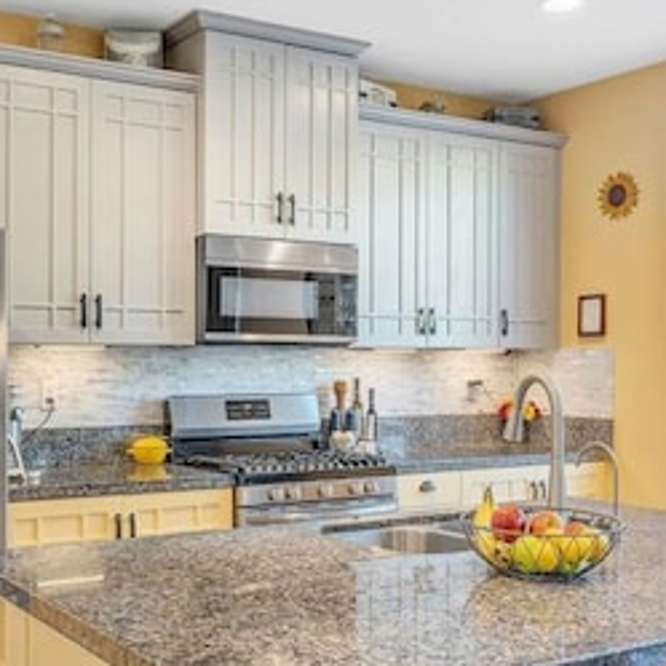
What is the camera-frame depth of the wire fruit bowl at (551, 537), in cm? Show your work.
Opposite edges: (467, 532), (617, 543)
True size across the view: about 29.1 cm
Apparent size = sqrt((617 - 467)^2 + (543 - 532)^2) = 150 px
Focal length: about 1010 px
Distance = focal length * true size / apparent size = 1010 * 29.1 / 150 = 195.9 cm
